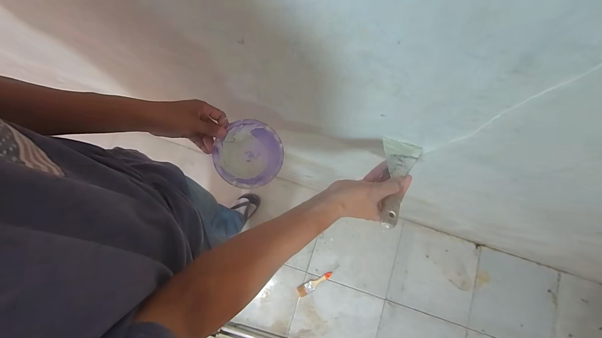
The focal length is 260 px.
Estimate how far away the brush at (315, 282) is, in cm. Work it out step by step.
Edges: (297, 293), (332, 272)
Actual span across the view ≈ 20.0 cm
Span in the image = √((332 - 297)² + (293 - 272)²) = 41 px
Depth = focal length × actual span / span in the image = 260 × 20.0 / 41 = 126.8 cm
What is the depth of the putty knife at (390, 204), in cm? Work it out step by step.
Edges: (393, 139), (390, 228)
Actual span across the view ≈ 15.2 cm
Span in the image = √((393 - 390)² + (228 - 139)²) = 89 px
Depth = focal length × actual span / span in the image = 260 × 15.2 / 89 = 44.4 cm
